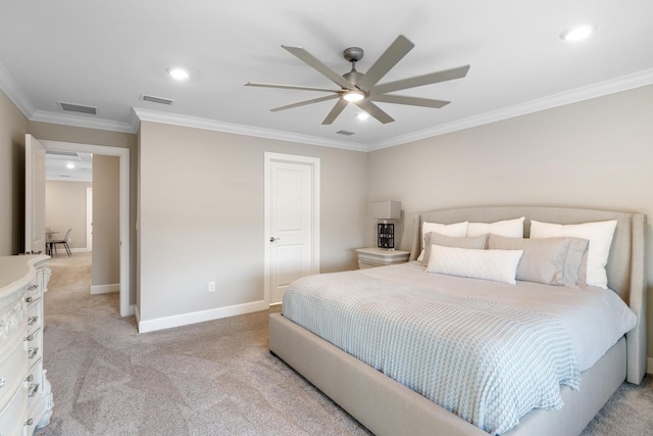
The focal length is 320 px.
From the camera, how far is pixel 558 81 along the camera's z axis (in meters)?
2.65

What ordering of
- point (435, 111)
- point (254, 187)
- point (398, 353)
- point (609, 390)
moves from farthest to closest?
point (254, 187)
point (435, 111)
point (609, 390)
point (398, 353)

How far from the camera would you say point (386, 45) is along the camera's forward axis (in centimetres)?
207

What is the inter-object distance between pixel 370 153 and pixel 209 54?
3277mm

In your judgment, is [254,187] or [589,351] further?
[254,187]

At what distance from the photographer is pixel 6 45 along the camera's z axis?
2090mm

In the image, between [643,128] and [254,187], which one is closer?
[643,128]

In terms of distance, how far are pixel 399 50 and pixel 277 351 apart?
96.2 inches

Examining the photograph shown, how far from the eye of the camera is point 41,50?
7.11 feet

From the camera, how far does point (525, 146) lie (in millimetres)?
3240

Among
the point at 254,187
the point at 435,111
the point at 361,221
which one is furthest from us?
the point at 361,221

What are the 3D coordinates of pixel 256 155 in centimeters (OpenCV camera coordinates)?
(-91, -81, 416)

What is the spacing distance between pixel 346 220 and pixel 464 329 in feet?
11.4

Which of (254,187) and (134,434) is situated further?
(254,187)

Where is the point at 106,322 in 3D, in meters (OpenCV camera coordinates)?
(-2.60, 1.23, 3.78)

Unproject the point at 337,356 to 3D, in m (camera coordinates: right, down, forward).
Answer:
(0.07, 0.90, 2.07)

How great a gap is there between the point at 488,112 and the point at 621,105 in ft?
3.54

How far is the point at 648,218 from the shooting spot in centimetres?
253

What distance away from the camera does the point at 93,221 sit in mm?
5137

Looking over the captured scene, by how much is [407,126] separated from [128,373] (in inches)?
149

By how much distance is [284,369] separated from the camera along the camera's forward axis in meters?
2.62

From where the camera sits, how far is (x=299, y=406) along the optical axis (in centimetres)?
212

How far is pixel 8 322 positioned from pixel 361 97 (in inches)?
82.3
